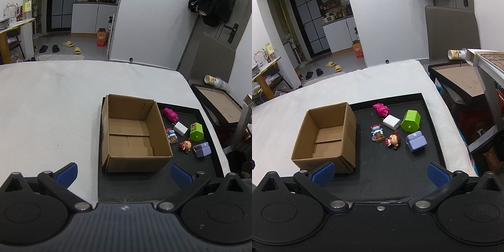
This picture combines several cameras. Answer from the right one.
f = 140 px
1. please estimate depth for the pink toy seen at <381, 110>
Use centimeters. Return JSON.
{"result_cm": 48.1}
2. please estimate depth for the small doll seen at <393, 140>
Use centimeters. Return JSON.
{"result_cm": 40.0}
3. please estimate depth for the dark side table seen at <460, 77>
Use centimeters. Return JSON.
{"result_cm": 62.3}
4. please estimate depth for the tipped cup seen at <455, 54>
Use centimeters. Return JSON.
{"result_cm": 69.8}
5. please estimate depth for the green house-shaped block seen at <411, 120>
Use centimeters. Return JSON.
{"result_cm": 40.3}
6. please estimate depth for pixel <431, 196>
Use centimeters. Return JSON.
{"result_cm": 6.1}
